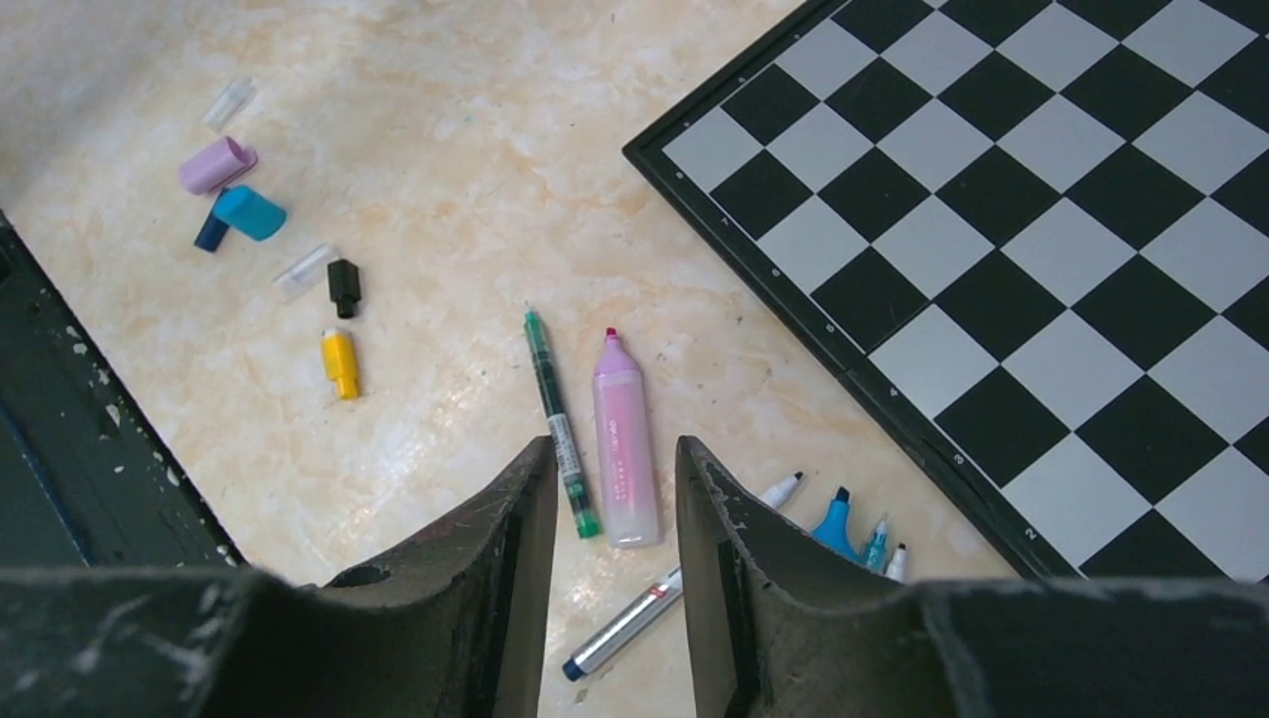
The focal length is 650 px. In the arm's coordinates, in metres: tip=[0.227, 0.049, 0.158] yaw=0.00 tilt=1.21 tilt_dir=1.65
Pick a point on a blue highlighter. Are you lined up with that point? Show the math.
Blue highlighter: at (838, 512)
Where the gripper would land if lowered vertically: (698, 516)
Offset right in the picture: about 0.059 m
Offset up in the picture: about -0.001 m
Picture right, in the arm's axes = (cos(yaw), sin(yaw)) = (cos(0.00), sin(0.00)) = (1.000, 0.000)
Picture up, in the arm's axes = (-sin(yaw), cos(yaw)) = (0.000, 1.000)
Move = offset right * picture right + offset up * picture up = 0.059 * (1.000, 0.000) + (-0.001) * (0.000, 1.000) = (0.059, -0.001) m
Goal = tip + move = (0.227, 0.049) + (0.059, -0.001) = (0.286, 0.048) m
Length of the move = sqrt(0.059^2 + (-0.001)^2) = 0.059 m
Lined up (within 0.02 m)? 0.059 >= 0.02, so no
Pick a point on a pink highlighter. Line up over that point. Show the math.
Pink highlighter: at (632, 515)
Where the gripper would land if lowered vertically: (698, 516)
Offset right in the picture: about -0.027 m
Offset up in the picture: about 0.001 m
Picture right, in the arm's axes = (cos(yaw), sin(yaw)) = (cos(0.00), sin(0.00)) = (1.000, 0.000)
Picture up, in the arm's axes = (-sin(yaw), cos(yaw)) = (0.000, 1.000)
Move = offset right * picture right + offset up * picture up = -0.027 * (1.000, 0.000) + 0.001 * (0.000, 1.000) = (-0.027, 0.001) m
Goal = tip + move = (0.227, 0.049) + (-0.027, 0.001) = (0.200, 0.050) m
Length of the move = sqrt((-0.027)^2 + 0.001^2) = 0.027 m
Lined up already (within 0.02 m)? 0.027 >= 0.02, so no
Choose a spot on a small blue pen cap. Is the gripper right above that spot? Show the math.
Small blue pen cap: at (244, 210)
Where the gripper would land if lowered vertically: (698, 516)
Offset right in the picture: about -0.256 m
Offset up in the picture: about 0.178 m
Picture right, in the arm's axes = (cos(yaw), sin(yaw)) = (cos(0.00), sin(0.00)) = (1.000, 0.000)
Picture up, in the arm's axes = (-sin(yaw), cos(yaw)) = (0.000, 1.000)
Move = offset right * picture right + offset up * picture up = -0.256 * (1.000, 0.000) + 0.178 * (0.000, 1.000) = (-0.256, 0.178) m
Goal = tip + move = (0.227, 0.049) + (-0.256, 0.178) = (-0.029, 0.227) m
Length of the move = sqrt((-0.256)^2 + 0.178^2) = 0.312 m
Lined up (within 0.02 m)? 0.312 >= 0.02, so no
